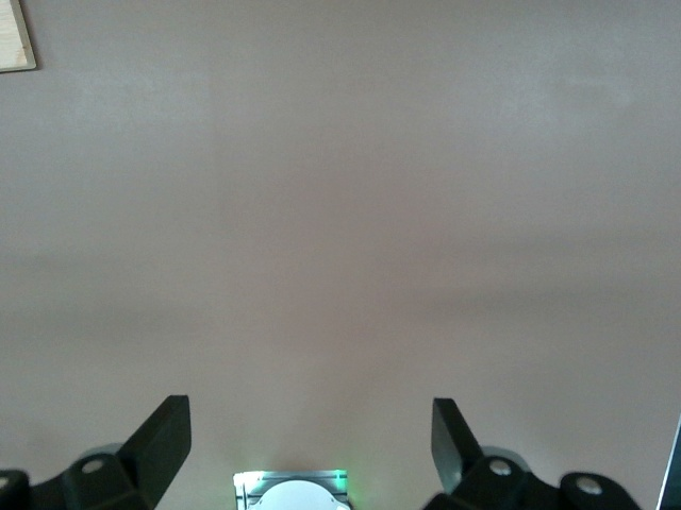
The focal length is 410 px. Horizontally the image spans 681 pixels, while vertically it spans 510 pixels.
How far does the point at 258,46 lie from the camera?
53.3cm

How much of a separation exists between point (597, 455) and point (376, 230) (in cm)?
57.3

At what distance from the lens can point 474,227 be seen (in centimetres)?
60.6

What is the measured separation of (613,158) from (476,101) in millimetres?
219

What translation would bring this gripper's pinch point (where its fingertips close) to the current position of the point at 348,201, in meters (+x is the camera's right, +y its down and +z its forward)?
(0.018, -0.139, 0.427)

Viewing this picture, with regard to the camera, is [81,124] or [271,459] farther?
[271,459]

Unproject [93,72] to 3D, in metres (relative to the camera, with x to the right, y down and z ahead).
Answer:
(-0.329, -0.242, 0.536)

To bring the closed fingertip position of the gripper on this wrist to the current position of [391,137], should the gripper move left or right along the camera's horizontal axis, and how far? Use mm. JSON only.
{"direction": "right", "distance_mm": 77}

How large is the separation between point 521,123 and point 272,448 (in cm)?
64.5

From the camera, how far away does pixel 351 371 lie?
2.175 ft

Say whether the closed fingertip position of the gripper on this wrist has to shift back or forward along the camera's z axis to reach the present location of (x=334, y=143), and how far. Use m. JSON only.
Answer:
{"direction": "forward", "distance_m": 0.405}

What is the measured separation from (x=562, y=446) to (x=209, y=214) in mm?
709

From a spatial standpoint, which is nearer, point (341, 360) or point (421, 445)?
point (341, 360)

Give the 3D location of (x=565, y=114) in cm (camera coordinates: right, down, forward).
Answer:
(30.8, -19.8, 56.6)

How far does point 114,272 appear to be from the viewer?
60.9 centimetres

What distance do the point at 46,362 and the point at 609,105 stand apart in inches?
36.29

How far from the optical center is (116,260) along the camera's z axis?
604 mm

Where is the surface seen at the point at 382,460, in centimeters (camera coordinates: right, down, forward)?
(6.8, 35.5, 71.2)

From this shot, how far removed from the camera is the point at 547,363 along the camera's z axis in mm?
670

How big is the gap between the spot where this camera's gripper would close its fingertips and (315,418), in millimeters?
563

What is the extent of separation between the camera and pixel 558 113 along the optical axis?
0.565 meters

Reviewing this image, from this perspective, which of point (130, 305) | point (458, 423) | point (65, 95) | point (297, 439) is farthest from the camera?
point (297, 439)

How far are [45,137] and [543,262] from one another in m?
0.734

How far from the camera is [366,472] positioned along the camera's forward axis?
717mm

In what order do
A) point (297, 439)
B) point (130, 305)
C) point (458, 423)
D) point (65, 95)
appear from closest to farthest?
1. point (458, 423)
2. point (65, 95)
3. point (130, 305)
4. point (297, 439)

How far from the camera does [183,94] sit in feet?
1.791

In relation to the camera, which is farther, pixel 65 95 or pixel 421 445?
pixel 421 445
